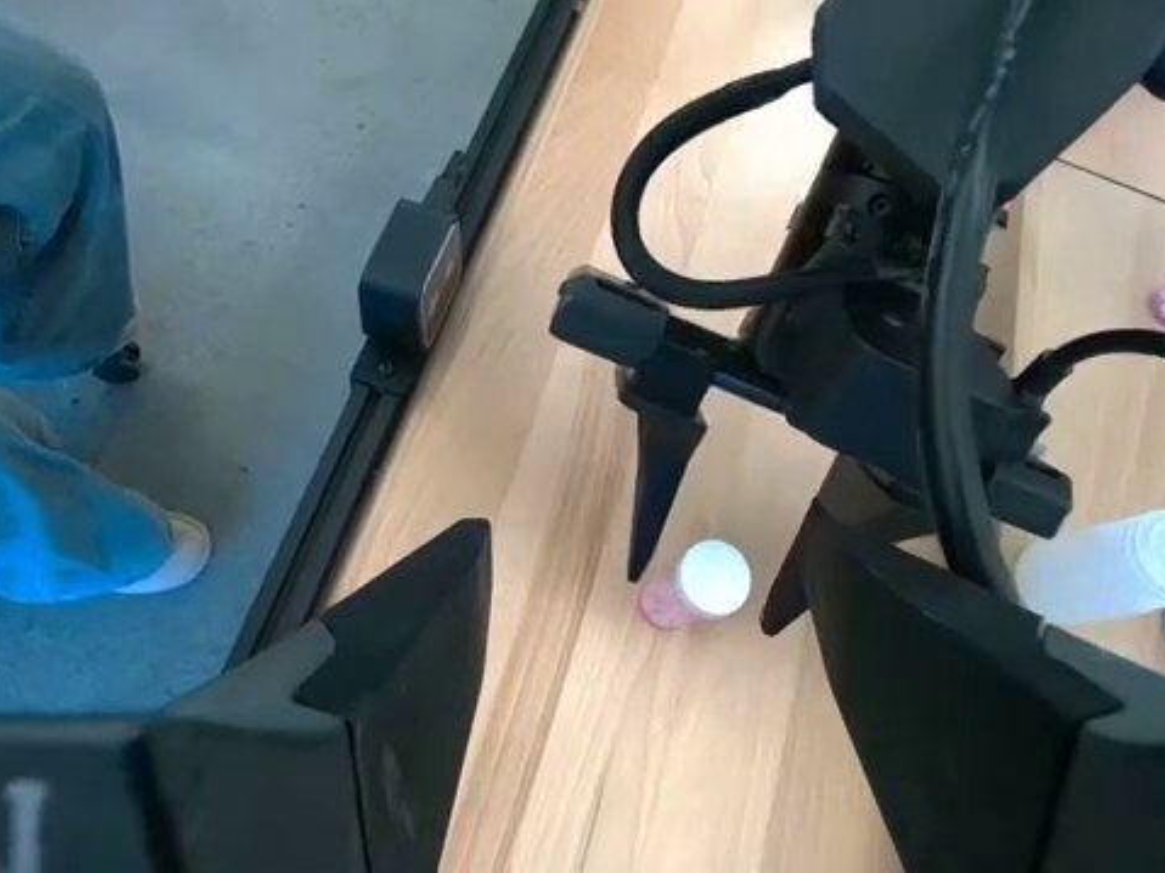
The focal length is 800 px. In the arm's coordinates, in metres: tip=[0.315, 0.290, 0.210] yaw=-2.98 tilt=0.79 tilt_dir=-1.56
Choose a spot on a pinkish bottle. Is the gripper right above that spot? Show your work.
Pinkish bottle: at (696, 592)
Where the gripper would land: (502, 712)
Error right in the picture ≈ 0.061 m
Error up in the picture ≈ 0.036 m
Picture right, in the arm's axes = (cos(yaw), sin(yaw)) = (cos(-2.98), sin(-2.98)) = (-0.987, -0.161)
Picture up, in the arm's axes = (-sin(yaw), cos(yaw)) = (0.161, -0.987)
Move = error right · picture right + error up · picture up = 0.061 · (-0.987, -0.161) + 0.036 · (0.161, -0.987) = (-0.054, -0.045) m
New position = tip + move = (0.315, 0.290) + (-0.054, -0.045) = (0.261, 0.245) m
Length of the move = √((-0.054)² + (-0.045)²) = 0.070 m
Lined up (within 0.02 m)? 0.070 ≥ 0.02, so no
